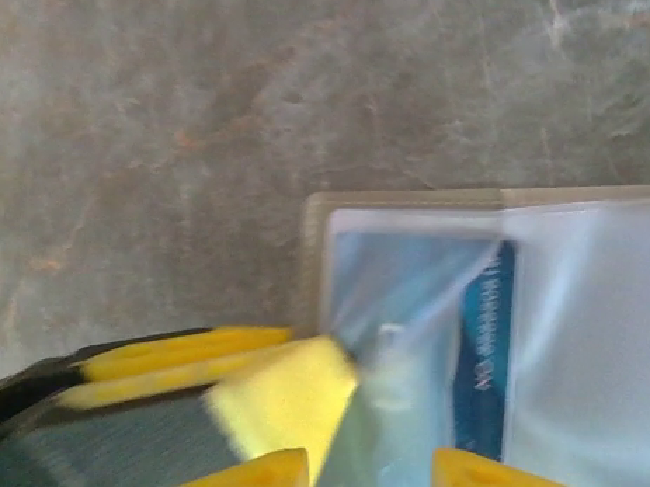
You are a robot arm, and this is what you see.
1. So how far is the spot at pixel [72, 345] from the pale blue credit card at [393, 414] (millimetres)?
233
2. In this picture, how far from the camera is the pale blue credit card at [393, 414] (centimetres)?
13.3
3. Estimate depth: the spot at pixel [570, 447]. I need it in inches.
3.9
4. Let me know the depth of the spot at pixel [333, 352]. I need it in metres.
0.137
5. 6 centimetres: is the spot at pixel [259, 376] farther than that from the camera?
yep
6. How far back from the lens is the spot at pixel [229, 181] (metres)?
0.195
